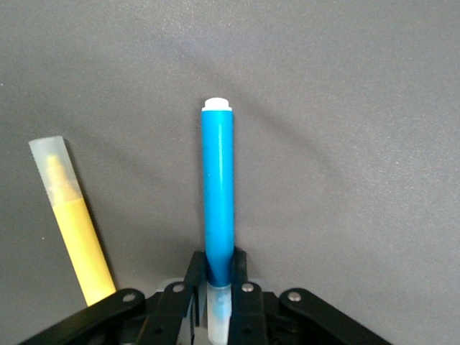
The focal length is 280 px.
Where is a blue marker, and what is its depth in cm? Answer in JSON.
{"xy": [216, 114], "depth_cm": 13.3}
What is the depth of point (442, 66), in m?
0.144
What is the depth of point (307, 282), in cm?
16.0
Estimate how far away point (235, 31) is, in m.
0.142
